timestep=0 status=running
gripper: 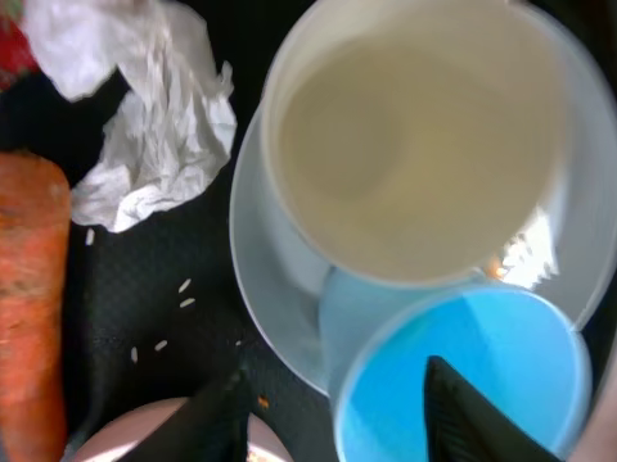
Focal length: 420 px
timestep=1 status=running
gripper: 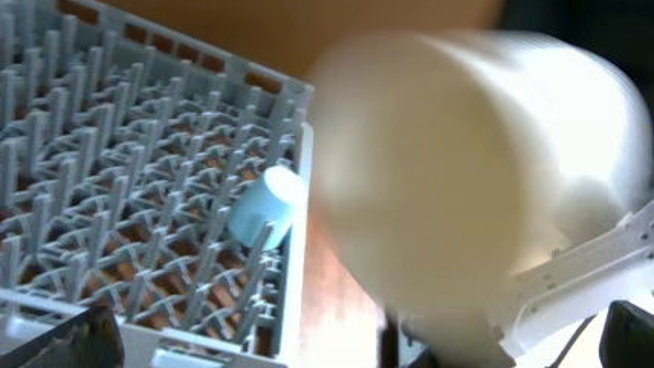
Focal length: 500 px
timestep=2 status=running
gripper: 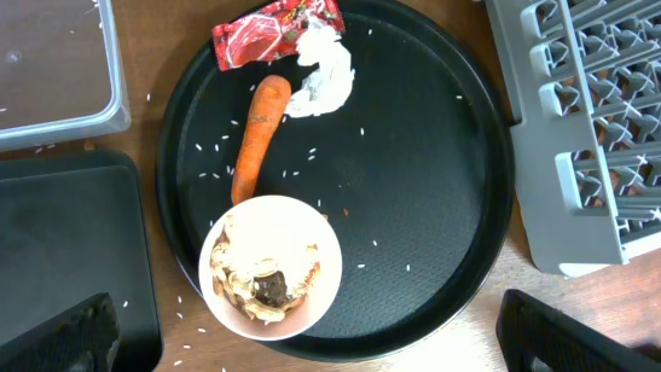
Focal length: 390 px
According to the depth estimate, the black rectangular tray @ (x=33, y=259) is 32.4 centimetres from the camera.
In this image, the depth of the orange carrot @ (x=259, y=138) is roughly 35.7 centimetres.
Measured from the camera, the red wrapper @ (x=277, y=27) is 37.2 centimetres away.
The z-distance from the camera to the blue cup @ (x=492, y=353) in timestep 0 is 12.2 centimetres.
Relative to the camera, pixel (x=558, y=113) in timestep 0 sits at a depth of 10.8 centimetres.
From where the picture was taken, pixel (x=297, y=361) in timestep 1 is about 56.3 centimetres away.
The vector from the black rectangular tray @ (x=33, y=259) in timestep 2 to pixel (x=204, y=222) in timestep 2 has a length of 14.6 centimetres.
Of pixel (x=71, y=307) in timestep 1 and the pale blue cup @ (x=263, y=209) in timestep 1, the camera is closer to pixel (x=71, y=307) in timestep 1.
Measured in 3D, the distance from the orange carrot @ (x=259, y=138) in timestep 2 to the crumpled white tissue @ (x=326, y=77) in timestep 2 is 9.2 centimetres.
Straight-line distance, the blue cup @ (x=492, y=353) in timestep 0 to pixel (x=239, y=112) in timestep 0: 13.6 centimetres.
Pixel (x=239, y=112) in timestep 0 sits 18.1 centimetres from the camera.
